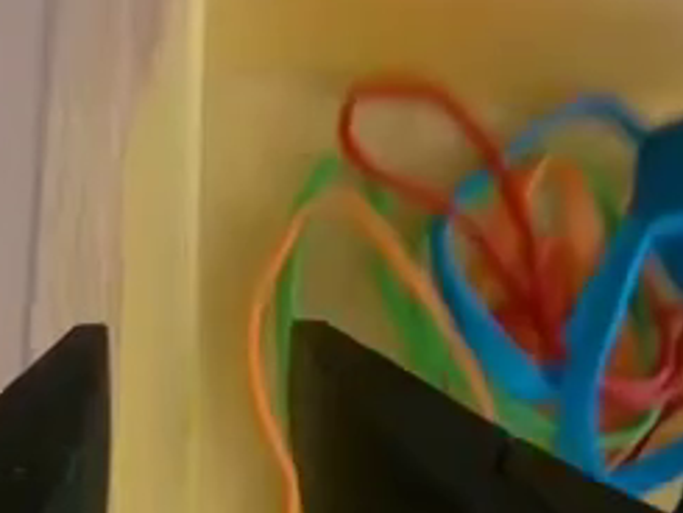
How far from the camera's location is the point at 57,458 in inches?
2.72

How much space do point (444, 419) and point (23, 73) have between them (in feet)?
0.851

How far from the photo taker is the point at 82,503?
77 mm

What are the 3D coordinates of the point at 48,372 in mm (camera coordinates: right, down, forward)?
(-29, 12, 87)

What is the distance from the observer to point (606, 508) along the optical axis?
0.070 meters

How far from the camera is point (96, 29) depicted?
313 millimetres

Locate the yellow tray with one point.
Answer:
[193,143]

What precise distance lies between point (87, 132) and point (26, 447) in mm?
255

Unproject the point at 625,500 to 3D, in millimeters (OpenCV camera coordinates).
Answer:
(20, 17, 71)

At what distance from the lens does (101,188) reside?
12.23 inches

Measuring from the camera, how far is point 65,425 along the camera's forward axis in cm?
7.5

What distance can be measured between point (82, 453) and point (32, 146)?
0.810ft

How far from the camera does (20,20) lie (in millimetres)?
301

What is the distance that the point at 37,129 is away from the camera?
302 mm
